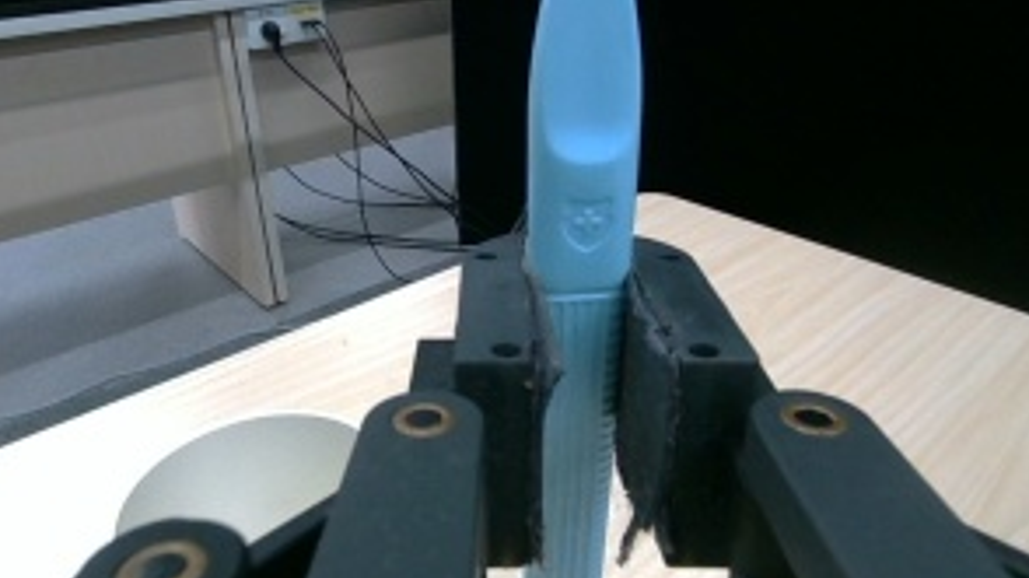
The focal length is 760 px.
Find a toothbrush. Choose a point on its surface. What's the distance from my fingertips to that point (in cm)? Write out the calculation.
Where the fingertips would meet: at (580, 288), depth ≈ 11.2 cm
Toothbrush: at (586, 43), depth ≈ 7.9 cm
Forward = object depth - fingertip depth = 7.9 - 11.2 = -3.3 cm
Right of the fingertips ≈ -0.3 cm
Down from the fingertips ≈ -2.7 cm
Straight-line distance = √(forward² + right² + down²) = √((-3.3)² + (-0.3)² + (-2.7)²) = 4.3 cm
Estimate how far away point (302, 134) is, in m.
1.598
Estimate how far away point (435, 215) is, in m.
2.022
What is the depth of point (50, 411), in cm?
140.6
